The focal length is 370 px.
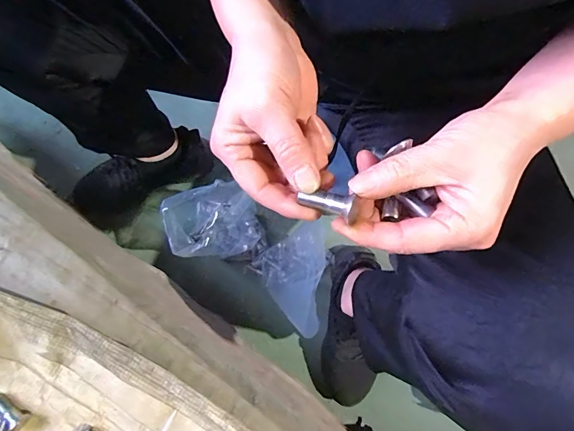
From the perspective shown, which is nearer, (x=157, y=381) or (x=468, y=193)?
(x=468, y=193)

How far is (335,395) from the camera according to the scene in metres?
0.610

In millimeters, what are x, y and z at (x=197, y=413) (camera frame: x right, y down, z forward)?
(-77, 170, 322)

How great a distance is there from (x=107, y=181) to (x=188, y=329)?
0.329m

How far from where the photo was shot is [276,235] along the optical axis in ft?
2.157

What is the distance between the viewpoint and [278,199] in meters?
0.230

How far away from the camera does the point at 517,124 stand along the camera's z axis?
0.659ft

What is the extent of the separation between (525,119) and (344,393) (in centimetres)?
52.4

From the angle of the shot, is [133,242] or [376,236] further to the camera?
[133,242]

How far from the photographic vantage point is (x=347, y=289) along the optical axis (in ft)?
1.804

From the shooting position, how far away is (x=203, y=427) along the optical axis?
12.59 inches

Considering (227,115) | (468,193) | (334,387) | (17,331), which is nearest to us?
(468,193)

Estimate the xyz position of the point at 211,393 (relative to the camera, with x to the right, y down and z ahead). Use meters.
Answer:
(-0.070, 0.164, 0.346)

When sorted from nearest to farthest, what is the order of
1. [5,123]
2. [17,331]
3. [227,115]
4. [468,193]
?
[468,193] → [227,115] → [17,331] → [5,123]

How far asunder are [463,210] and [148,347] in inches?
11.65

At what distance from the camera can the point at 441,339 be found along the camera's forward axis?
0.276m

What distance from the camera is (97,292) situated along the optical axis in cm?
37.0

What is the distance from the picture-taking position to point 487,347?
0.247m

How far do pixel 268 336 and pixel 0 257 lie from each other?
411mm

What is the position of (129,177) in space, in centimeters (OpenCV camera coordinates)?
(-25.0, -6.1, 58.7)

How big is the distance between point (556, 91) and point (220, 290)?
0.569 m

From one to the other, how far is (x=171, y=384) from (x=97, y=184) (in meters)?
0.434

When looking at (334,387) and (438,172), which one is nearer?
(438,172)
